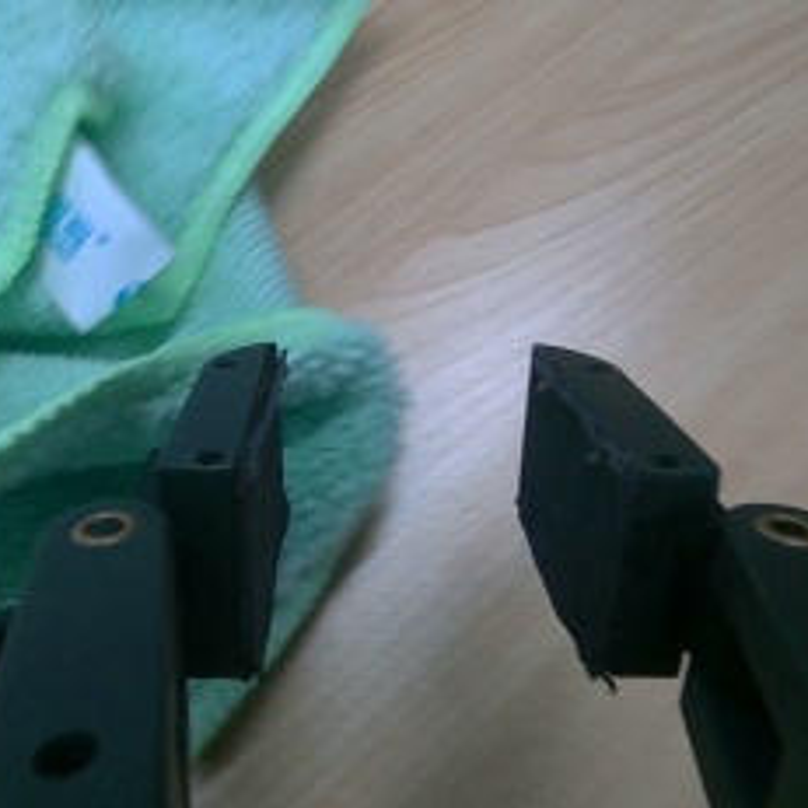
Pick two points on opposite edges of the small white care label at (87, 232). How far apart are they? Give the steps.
Actual size ≈ 2.0 cm
Endpoints: (38, 272), (129, 200)
Apparent size = √((129 - 38)² + (272 - 200)²) = 116 px
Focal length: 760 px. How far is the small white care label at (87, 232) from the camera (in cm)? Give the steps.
Depth = focal length · actual size / apparent size = 760 · 2.0 / 116 = 13.1 cm
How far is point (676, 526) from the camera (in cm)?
7.4
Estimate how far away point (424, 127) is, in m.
0.175
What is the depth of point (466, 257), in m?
0.160
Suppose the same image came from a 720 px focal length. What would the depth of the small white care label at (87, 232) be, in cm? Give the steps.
Depth = focal length · actual size / apparent size = 720 · 2.0 / 116 = 12.4 cm
